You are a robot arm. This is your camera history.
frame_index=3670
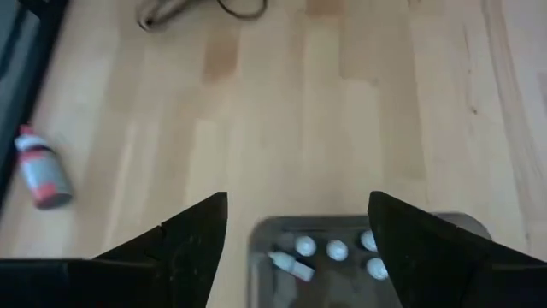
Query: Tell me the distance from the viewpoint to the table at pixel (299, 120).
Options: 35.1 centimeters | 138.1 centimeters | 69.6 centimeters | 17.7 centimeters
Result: 35.1 centimeters
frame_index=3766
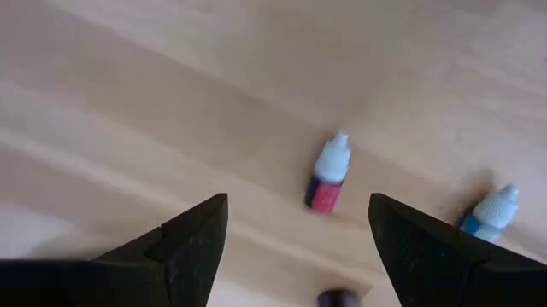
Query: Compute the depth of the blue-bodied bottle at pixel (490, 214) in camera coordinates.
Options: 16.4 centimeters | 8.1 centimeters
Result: 16.4 centimeters
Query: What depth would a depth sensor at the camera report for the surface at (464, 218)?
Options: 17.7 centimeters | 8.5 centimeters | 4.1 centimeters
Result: 17.7 centimeters
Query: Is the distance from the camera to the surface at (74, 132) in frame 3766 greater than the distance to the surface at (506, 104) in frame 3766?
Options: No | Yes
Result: Yes
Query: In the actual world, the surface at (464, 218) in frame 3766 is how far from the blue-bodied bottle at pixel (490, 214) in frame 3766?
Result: 1.6 centimeters
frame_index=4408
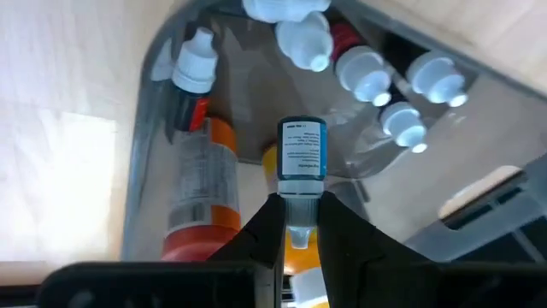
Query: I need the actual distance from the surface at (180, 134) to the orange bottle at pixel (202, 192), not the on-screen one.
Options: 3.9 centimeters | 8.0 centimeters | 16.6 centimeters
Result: 3.9 centimeters
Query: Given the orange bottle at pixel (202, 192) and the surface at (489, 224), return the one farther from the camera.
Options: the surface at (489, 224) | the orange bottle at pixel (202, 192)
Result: the surface at (489, 224)
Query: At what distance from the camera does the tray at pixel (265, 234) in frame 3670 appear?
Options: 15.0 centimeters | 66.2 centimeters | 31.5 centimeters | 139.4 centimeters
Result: 31.5 centimeters
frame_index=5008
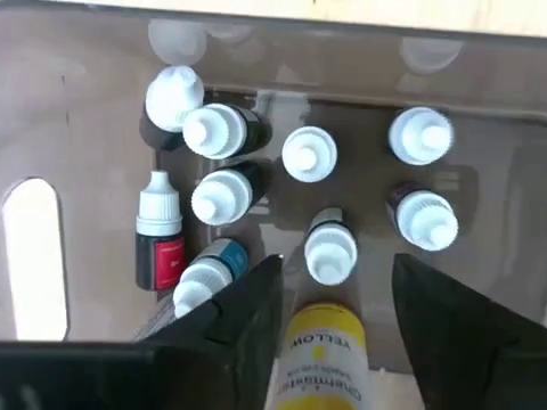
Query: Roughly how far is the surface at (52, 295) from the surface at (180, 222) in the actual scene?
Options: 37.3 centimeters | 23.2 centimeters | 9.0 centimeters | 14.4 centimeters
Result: 9.0 centimeters
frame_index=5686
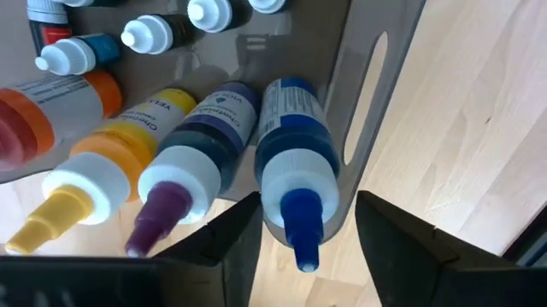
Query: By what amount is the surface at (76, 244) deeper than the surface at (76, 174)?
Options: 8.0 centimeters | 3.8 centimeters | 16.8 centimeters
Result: 16.8 centimeters
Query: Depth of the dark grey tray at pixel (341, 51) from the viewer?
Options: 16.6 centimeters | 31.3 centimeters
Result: 16.6 centimeters
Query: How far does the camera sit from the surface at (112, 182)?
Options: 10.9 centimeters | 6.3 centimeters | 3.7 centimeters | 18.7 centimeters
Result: 10.9 centimeters
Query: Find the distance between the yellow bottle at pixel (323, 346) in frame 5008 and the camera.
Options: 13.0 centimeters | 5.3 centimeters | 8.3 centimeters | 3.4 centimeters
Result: 13.0 centimeters
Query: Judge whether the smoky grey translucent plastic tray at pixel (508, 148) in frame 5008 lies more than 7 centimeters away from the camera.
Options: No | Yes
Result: Yes
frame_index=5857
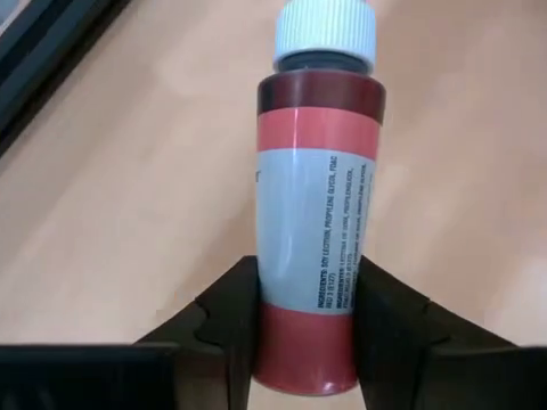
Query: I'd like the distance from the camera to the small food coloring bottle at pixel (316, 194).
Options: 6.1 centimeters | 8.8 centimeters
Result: 8.8 centimeters
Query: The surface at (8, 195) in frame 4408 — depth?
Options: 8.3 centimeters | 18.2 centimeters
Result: 18.2 centimeters
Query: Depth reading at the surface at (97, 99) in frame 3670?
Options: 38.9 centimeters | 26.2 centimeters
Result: 38.9 centimeters
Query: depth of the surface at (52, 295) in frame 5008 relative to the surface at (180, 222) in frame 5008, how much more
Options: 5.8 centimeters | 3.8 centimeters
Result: 3.8 centimeters
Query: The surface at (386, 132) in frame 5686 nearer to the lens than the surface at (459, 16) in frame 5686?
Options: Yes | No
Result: No
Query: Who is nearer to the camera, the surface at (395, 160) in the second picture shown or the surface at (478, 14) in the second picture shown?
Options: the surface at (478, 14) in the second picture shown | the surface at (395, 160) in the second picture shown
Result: the surface at (478, 14) in the second picture shown
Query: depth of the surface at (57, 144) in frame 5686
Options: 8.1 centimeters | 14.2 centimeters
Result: 14.2 centimeters
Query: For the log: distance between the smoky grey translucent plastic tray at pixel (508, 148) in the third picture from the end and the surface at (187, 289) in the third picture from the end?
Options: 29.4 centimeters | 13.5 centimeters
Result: 13.5 centimeters
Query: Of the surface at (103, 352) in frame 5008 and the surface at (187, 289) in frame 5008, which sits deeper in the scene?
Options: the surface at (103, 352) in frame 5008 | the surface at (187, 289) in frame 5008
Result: the surface at (187, 289) in frame 5008
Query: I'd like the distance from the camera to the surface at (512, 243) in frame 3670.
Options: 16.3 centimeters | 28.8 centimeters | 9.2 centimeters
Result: 28.8 centimeters
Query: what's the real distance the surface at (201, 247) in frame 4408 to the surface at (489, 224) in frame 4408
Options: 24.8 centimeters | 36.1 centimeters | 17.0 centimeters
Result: 17.0 centimeters
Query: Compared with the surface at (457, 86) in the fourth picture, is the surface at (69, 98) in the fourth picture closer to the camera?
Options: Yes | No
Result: No
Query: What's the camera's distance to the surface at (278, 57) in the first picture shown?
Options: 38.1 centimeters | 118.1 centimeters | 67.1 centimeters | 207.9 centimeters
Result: 38.1 centimeters
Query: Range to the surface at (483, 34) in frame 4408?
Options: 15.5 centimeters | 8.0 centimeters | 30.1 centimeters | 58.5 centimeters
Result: 15.5 centimeters
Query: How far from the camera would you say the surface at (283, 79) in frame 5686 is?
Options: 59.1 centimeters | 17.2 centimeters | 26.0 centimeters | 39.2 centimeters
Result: 17.2 centimeters
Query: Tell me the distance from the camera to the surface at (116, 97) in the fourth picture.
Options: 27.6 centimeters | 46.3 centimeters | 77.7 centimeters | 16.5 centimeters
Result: 16.5 centimeters
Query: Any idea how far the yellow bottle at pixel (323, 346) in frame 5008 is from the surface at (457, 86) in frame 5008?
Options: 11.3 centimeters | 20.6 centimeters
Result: 11.3 centimeters
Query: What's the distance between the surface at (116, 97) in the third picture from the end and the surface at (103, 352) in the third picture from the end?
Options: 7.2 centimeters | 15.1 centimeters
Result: 15.1 centimeters
